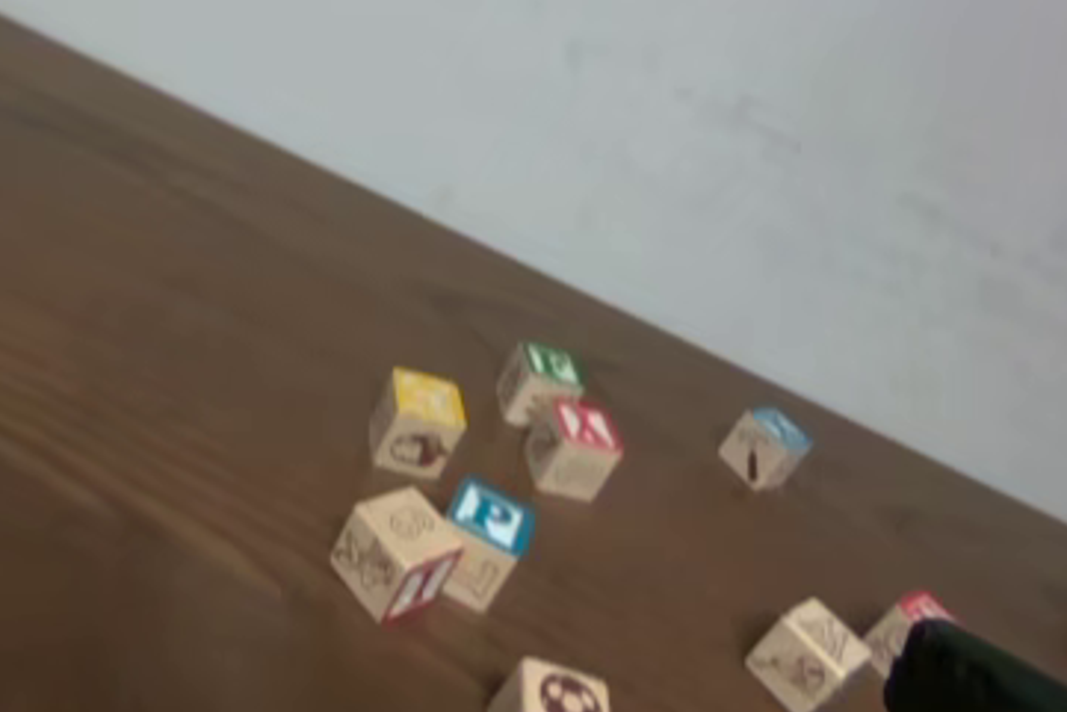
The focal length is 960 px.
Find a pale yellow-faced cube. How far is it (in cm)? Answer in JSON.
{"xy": [418, 420], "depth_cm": 38.8}
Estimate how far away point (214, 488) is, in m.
0.350
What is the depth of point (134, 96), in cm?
60.5
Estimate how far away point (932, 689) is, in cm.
8.4
